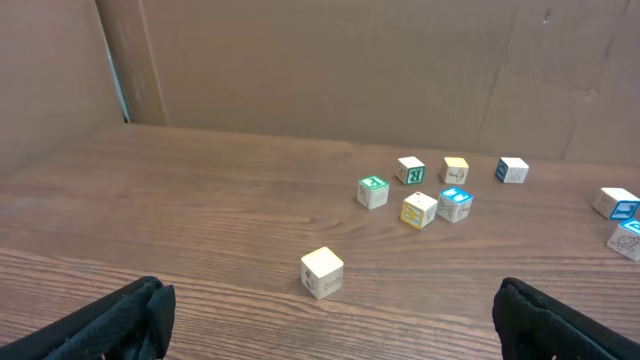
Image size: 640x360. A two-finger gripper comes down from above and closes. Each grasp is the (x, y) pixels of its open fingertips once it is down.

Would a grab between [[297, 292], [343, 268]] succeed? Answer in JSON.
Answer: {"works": true}

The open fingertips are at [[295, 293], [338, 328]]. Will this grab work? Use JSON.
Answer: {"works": false, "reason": "slips"}

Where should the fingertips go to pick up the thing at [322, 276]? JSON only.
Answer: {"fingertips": [[283, 291], [360, 280]]}

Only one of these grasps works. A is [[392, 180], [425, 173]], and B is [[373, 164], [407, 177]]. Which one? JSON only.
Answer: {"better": "A", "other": "finger_hits_object"}

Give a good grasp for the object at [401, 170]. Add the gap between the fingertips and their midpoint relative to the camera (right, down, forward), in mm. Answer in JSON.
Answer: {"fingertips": [[381, 172], [437, 181]], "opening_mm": 83, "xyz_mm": [132, -7, 493]}

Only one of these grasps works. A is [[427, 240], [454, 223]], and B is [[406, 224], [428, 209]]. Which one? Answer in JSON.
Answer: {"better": "B", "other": "misses"}

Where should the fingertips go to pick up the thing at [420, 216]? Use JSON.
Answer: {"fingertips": [[400, 206], [440, 225]]}

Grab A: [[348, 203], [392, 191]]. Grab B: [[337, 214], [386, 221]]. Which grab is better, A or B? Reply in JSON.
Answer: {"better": "A", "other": "misses"}

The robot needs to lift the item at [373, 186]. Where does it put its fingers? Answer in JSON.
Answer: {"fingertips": [[349, 195], [394, 200]]}

